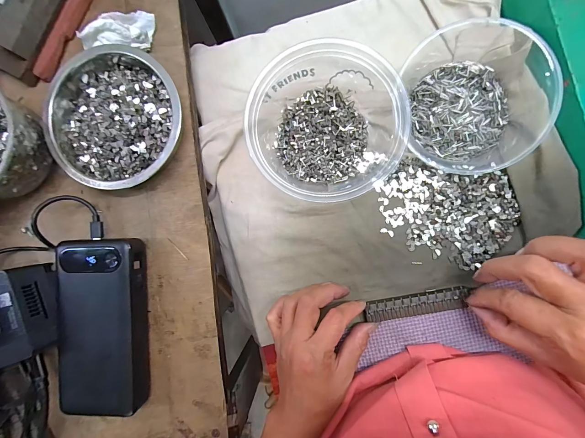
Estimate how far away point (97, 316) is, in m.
0.240
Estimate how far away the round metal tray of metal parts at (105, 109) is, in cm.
24.7
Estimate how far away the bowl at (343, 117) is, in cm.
25.2
